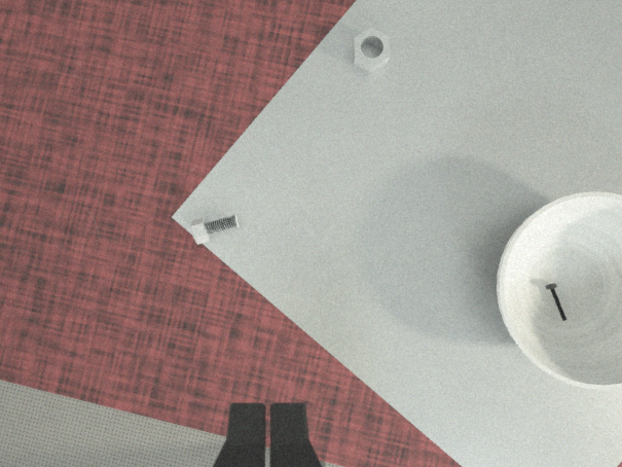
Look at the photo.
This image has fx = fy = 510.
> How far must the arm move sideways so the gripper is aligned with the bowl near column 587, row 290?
About 8.9 inches right, I think.
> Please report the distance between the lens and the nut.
Approximately 15.0 inches.
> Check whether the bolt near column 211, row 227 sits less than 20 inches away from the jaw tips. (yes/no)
Yes.
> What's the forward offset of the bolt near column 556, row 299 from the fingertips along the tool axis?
9.3 inches in the pointing direction.
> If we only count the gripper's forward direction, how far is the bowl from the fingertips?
Close to 9.6 inches.
